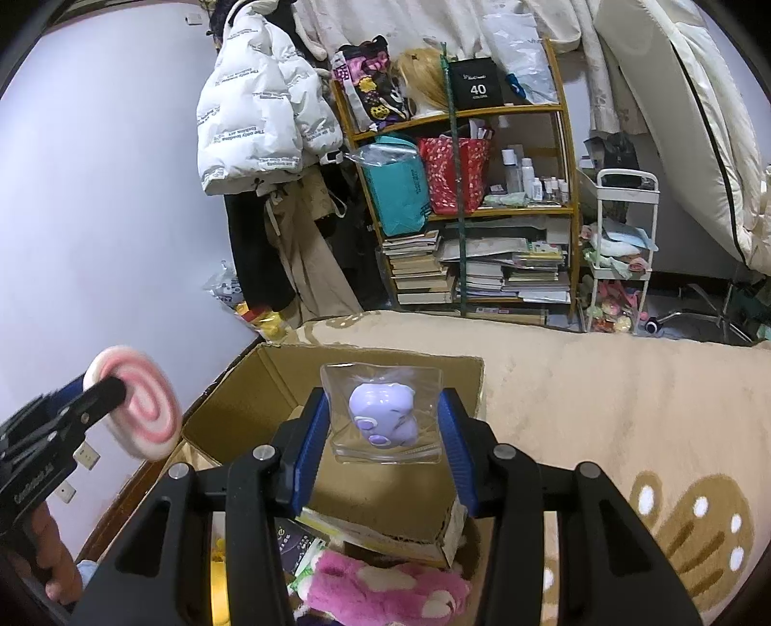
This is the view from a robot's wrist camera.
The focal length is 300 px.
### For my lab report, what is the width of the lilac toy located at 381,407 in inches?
1.0 inches.

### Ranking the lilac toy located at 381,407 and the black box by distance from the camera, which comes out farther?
The black box.

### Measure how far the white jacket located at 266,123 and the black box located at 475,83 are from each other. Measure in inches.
23.1 inches.

